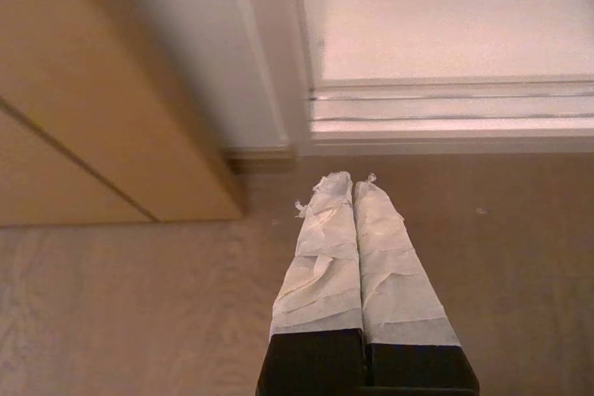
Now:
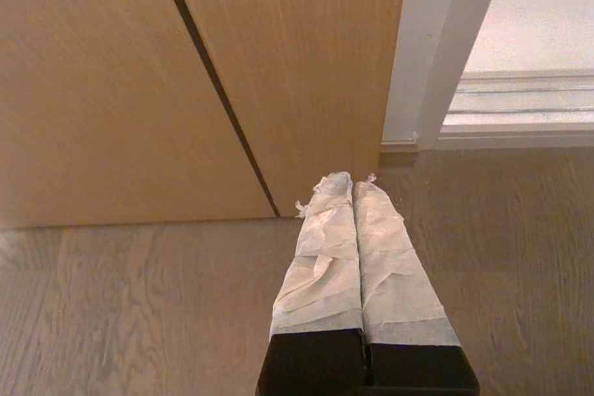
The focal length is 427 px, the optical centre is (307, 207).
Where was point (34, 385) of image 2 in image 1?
out of view
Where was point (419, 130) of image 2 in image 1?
[288, 137]
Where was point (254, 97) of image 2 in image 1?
[39, 109]
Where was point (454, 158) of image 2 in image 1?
[335, 164]
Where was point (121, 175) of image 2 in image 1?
out of view
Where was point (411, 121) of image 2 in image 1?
[275, 128]
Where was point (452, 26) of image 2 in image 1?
[265, 38]
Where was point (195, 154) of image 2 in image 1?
[25, 161]
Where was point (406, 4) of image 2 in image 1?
[203, 17]
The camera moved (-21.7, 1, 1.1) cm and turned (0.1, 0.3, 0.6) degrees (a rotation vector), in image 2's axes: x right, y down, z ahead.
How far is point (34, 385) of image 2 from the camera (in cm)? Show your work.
Match in image 1: out of view, so can't triangulate
Depth by eye ≈ 68.8 cm
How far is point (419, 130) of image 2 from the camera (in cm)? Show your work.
Match in image 1: (288, 137)
Lens distortion: small
Without the rotation = (288, 137) rotated by (-0.1, -0.3, -0.6) degrees = (285, 138)
Parallax in x = 285 − 419 = -134 px
Pixels from centre = 285 − 307 = -22 px
Depth = (focal length × move right − pixels from centre × move ahead) / parallax = (427 × (-21.7) − (-22) × 1.1) / (-134) = (-9265.9 − (-24.2)) / (-134) = -9241.7 / (-134) = 69.0 cm
